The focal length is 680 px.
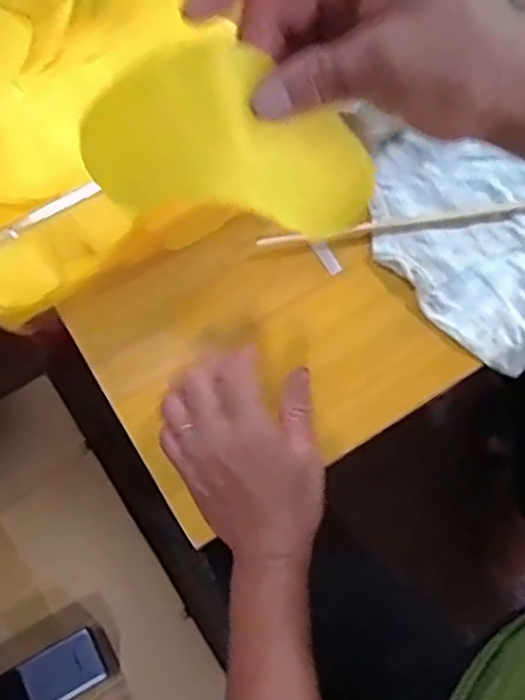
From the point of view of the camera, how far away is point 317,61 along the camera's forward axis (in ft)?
0.81

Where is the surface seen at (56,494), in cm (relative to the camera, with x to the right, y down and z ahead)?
(-22.5, 16.0, 76.8)

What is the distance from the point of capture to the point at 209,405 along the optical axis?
1.328 ft

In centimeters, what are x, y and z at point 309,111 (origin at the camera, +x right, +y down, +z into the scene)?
(1.8, -9.0, 25.7)

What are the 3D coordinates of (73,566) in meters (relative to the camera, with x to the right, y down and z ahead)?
(-0.201, 0.233, 0.742)

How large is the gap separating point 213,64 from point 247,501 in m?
0.23

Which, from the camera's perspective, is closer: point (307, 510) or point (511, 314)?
point (307, 510)

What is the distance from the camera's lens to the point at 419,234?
1.620ft

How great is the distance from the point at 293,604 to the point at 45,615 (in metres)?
0.44

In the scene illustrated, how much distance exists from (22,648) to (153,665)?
5.32 inches

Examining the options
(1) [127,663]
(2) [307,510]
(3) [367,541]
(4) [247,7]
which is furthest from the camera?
(1) [127,663]

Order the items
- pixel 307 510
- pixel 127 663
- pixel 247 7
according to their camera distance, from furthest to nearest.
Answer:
pixel 127 663 > pixel 307 510 > pixel 247 7

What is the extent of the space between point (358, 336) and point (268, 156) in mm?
232

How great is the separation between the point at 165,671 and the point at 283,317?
1.440 feet

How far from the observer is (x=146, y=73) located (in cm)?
25.8

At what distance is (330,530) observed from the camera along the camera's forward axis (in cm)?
62.2

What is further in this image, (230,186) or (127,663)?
(127,663)

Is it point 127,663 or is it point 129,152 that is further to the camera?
point 127,663

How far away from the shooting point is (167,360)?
0.48m

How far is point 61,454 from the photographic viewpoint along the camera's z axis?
778 millimetres

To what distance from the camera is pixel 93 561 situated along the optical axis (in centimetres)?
74.6

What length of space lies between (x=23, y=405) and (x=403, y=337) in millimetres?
483

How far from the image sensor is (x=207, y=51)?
0.834 feet
